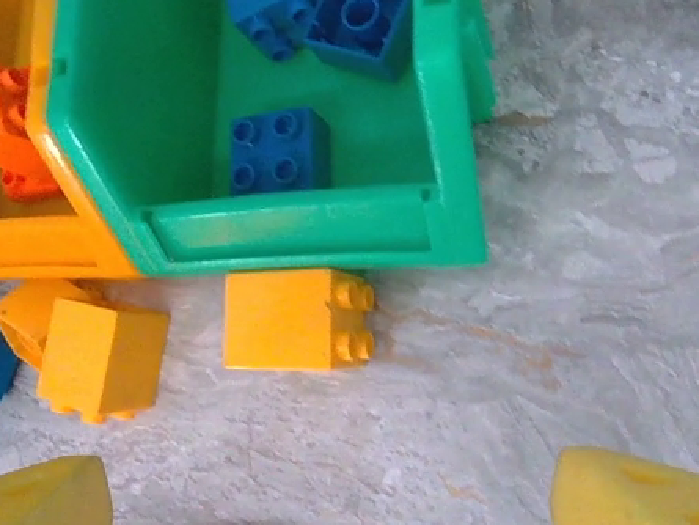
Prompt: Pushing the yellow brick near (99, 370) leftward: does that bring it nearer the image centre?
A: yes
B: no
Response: B

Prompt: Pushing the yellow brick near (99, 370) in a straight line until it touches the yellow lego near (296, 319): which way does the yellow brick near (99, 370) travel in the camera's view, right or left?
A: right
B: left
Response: A

